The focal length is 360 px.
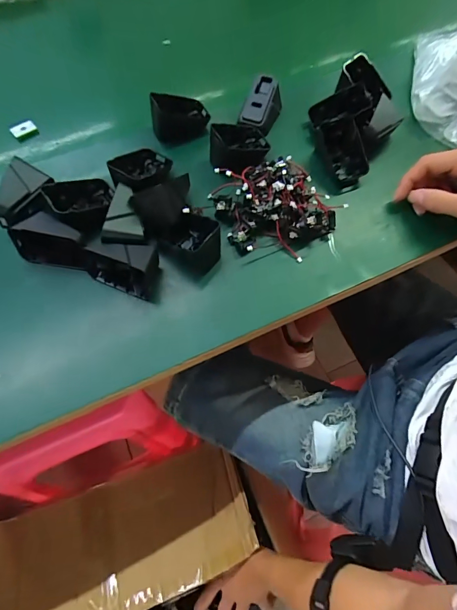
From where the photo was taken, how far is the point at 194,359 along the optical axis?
33.2cm

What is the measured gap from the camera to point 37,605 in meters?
0.498

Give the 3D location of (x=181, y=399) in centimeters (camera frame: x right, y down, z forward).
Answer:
(-6.0, 12.0, 45.8)

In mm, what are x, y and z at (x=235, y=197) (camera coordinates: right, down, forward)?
(8, -115, 386)

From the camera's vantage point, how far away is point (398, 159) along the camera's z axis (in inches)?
17.67

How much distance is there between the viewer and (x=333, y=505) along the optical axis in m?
0.411

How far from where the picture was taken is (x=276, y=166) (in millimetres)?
404

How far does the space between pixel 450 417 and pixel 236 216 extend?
0.298m

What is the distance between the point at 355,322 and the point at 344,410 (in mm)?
198

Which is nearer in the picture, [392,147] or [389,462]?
[389,462]

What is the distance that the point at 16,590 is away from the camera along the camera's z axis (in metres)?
0.506

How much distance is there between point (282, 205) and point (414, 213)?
0.150m

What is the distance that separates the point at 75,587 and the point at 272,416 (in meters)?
0.388

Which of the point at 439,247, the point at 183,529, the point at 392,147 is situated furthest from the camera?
the point at 183,529

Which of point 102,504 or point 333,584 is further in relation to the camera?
point 102,504

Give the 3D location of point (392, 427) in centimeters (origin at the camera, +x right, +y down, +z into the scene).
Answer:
(18.9, 14.1, 41.6)

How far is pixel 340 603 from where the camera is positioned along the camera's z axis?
327 millimetres

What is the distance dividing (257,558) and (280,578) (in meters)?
0.061

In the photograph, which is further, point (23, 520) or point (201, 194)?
point (23, 520)

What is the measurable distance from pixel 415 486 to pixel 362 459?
5.7 centimetres

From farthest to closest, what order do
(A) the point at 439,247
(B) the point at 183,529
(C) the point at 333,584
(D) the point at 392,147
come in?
1. (B) the point at 183,529
2. (D) the point at 392,147
3. (A) the point at 439,247
4. (C) the point at 333,584

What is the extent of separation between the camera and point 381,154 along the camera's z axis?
0.450 meters

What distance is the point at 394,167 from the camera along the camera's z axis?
0.444 m
